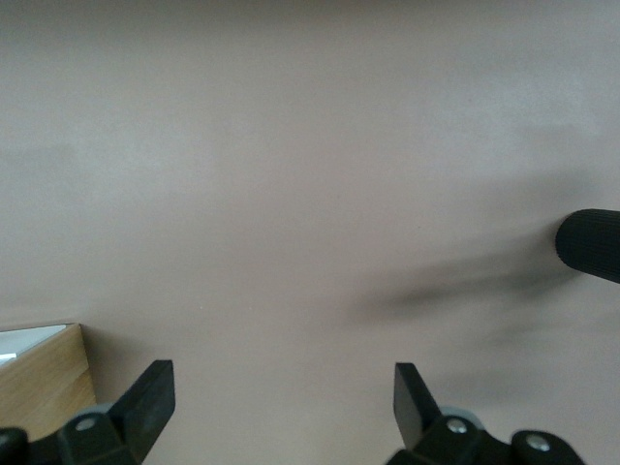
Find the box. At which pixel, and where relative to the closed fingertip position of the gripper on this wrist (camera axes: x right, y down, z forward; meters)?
(44, 378), offset (-0.348, 0.133, 0.332)

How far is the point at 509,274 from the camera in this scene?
0.576 meters

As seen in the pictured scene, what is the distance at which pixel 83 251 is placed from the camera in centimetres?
56.3

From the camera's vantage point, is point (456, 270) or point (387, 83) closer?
point (387, 83)

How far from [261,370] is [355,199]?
1.006 feet

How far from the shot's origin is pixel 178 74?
20.84 inches

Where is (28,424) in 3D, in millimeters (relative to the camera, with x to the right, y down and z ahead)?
(-353, 237, 462)

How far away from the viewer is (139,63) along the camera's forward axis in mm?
527

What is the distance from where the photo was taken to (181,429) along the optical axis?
606 mm

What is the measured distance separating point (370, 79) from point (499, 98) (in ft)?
0.622

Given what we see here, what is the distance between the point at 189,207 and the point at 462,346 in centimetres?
47.4

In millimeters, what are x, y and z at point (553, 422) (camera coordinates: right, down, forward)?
(397, 311, 611)

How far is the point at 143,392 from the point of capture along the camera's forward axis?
0.123m

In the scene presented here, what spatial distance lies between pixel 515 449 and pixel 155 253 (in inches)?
21.58

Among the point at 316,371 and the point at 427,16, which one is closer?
the point at 427,16

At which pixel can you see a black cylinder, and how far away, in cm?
[591,243], 49.8 cm

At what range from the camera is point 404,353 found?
59.1 centimetres

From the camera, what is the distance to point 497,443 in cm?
10.9
